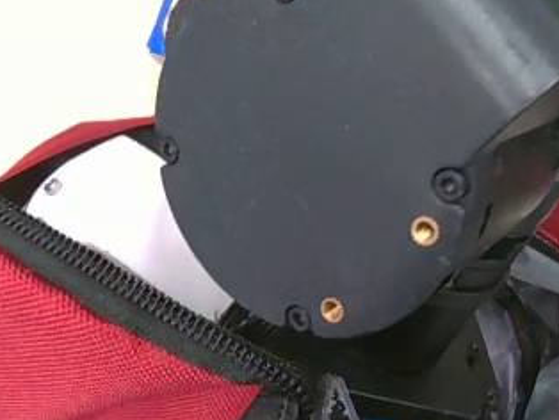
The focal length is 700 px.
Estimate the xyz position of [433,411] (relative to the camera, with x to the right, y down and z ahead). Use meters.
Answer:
(0.043, 0.057, 0.188)

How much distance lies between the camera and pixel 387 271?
0.115m

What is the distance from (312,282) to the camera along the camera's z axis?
4.93 inches

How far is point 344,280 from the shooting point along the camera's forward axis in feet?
0.397

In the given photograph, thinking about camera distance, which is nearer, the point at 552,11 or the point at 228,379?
the point at 552,11

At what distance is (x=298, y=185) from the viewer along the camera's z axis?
0.119m

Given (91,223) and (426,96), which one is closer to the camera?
(426,96)

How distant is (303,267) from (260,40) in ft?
0.132

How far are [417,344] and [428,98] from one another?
10.6 centimetres

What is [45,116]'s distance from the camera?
0.441 metres

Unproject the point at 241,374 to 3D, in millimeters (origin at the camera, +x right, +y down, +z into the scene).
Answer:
(-8, 33, 140)

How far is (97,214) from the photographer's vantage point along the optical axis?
17.5cm

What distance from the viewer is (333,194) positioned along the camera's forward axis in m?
0.116

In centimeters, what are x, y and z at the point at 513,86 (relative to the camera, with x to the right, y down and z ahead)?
(3.1, -1.7, 9.2)

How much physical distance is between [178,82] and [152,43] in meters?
0.282

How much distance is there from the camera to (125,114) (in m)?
0.431

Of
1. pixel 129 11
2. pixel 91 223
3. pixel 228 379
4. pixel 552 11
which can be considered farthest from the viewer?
pixel 129 11

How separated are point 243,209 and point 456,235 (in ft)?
0.134

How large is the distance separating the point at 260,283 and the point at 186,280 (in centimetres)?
3.7

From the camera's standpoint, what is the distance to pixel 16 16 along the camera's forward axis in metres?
0.451

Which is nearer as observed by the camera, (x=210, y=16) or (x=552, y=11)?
(x=552, y=11)

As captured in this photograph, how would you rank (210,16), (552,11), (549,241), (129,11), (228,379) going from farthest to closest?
(129,11)
(549,241)
(228,379)
(210,16)
(552,11)
